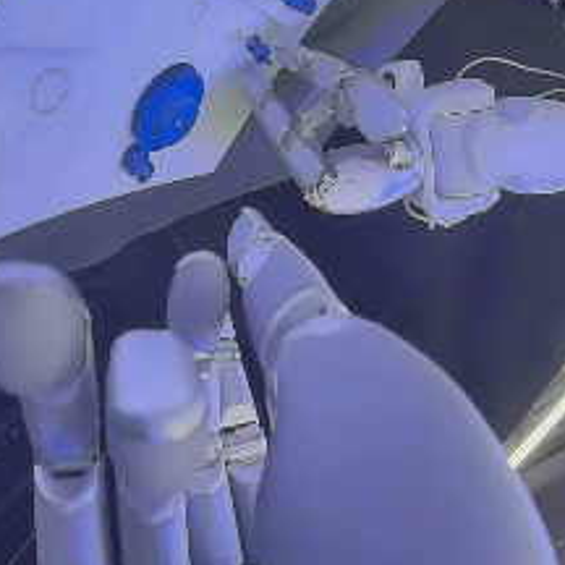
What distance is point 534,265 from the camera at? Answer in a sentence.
As far as I can tell, point 534,265 is 795 millimetres from the camera.
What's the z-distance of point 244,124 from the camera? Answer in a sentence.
The estimated depth of point 244,124 from the camera is 400 millimetres.
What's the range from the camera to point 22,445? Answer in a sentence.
Looking through the camera, point 22,445 is about 572 millimetres away.
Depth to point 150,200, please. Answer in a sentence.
The picture puts point 150,200 at a depth of 354 millimetres.
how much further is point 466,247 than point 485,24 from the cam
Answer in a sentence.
The extra depth of point 466,247 over point 485,24 is 259 millimetres.
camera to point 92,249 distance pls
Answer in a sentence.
Measured from the camera, point 92,249 is 318 millimetres away.
